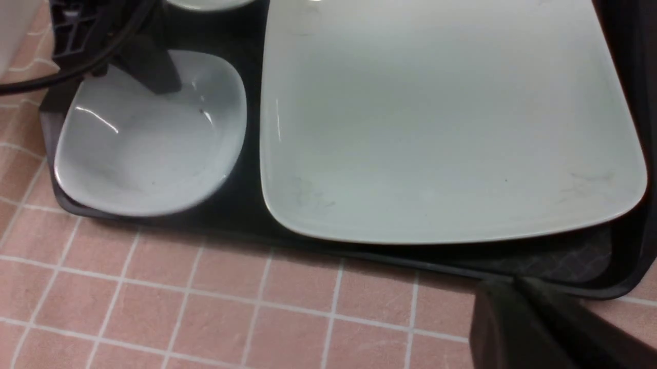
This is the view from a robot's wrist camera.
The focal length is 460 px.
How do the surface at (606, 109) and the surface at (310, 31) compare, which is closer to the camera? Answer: The surface at (606, 109).
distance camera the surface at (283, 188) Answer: Approximately 32.1 cm.
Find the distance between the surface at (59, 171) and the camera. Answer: Approximately 31.5 cm.
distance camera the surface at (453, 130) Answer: Approximately 34.2 cm.
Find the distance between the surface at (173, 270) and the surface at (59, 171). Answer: Approximately 10.0 cm.
